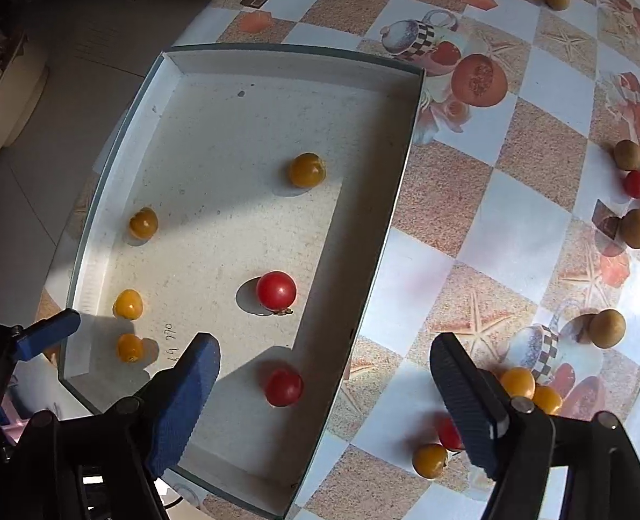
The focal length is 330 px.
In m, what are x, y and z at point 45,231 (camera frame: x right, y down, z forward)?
(-1.151, -0.111, 1.031)

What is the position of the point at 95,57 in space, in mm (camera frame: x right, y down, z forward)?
(-1112, -989, 1118)

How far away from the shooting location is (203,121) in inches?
8.98

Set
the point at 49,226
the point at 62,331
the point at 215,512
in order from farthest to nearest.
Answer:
the point at 49,226
the point at 215,512
the point at 62,331

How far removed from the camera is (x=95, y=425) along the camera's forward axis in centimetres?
6.3

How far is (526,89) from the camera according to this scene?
0.604 feet

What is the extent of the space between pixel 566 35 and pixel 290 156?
0.27m

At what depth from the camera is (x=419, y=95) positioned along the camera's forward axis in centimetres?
16.5

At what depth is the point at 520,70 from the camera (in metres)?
0.19

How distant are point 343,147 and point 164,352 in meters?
0.19

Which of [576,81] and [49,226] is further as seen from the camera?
[49,226]

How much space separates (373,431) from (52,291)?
1.029 feet

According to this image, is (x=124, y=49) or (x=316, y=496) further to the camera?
(x=124, y=49)

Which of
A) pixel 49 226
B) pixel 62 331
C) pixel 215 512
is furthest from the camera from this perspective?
pixel 49 226

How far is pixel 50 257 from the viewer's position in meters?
1.01

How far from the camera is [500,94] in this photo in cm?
18.8

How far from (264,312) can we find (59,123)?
165.6 centimetres

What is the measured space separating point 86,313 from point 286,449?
0.19 metres

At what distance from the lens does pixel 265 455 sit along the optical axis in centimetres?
19.2

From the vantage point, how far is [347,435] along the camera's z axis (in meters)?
0.19

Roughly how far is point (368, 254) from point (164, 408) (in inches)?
5.73

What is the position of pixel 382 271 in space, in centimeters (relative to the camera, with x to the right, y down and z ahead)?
(3.7, 0.7, 19.4)
